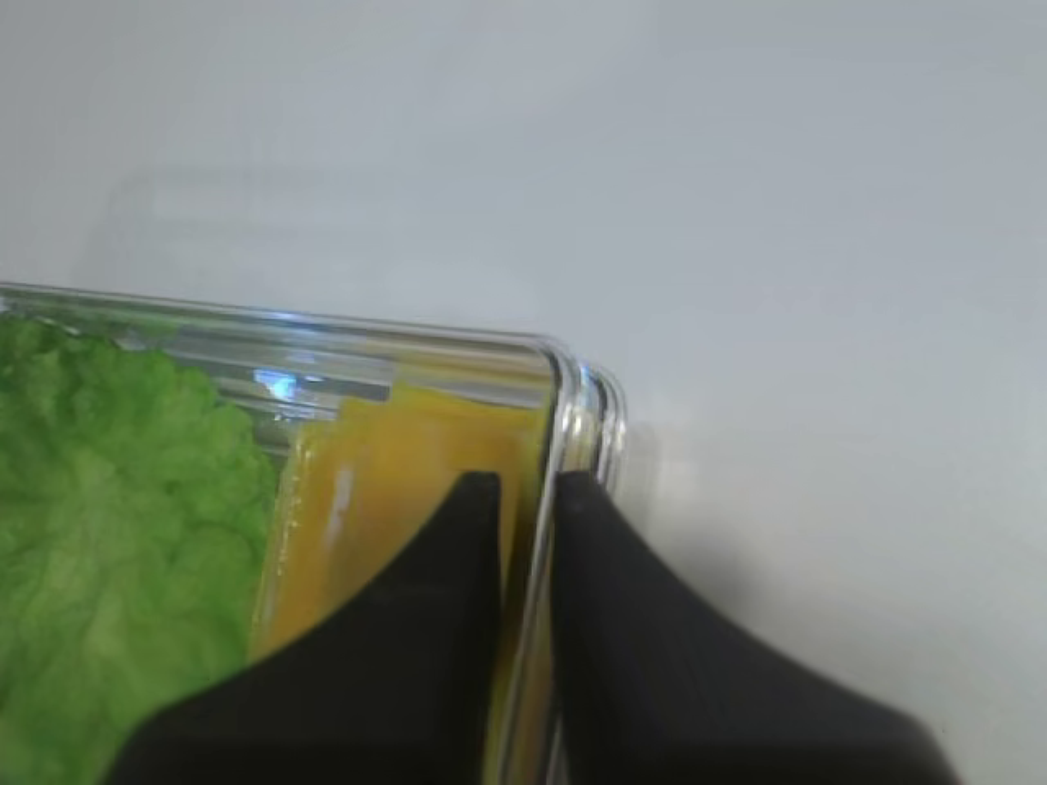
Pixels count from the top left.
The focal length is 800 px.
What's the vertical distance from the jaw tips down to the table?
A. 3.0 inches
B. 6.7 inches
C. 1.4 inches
A
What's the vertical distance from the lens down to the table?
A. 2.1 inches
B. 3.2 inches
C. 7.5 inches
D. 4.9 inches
C
